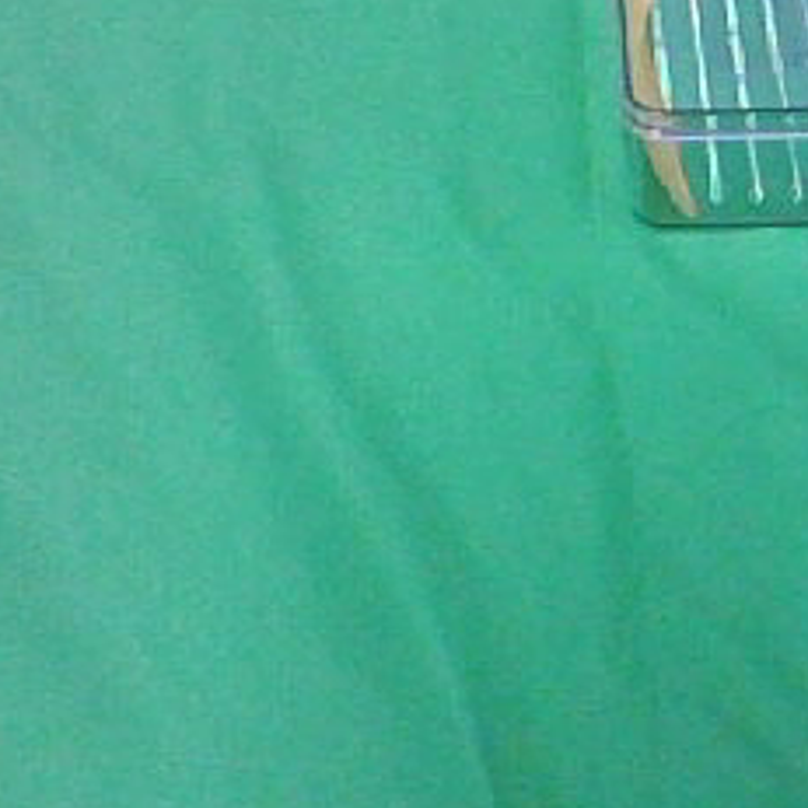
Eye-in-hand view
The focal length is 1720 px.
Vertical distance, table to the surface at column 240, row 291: 0 centimeters
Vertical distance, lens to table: 35 centimeters
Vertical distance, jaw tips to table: 24 centimeters
